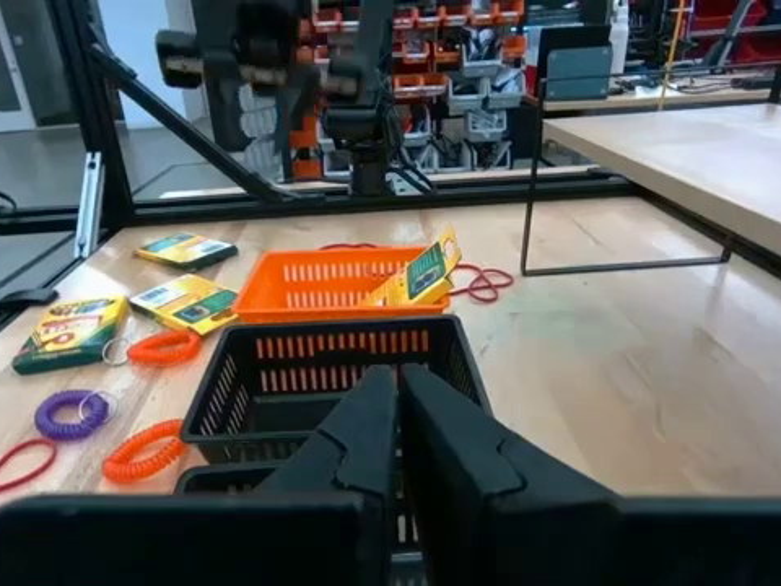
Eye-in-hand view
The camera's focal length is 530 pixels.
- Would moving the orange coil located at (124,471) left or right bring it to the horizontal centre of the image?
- right
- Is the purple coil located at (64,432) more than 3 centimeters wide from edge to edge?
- yes
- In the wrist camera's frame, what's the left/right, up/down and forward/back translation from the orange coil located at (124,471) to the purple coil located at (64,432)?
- left 5.7 centimeters, up 1.3 centimeters, forward 4.0 centimeters
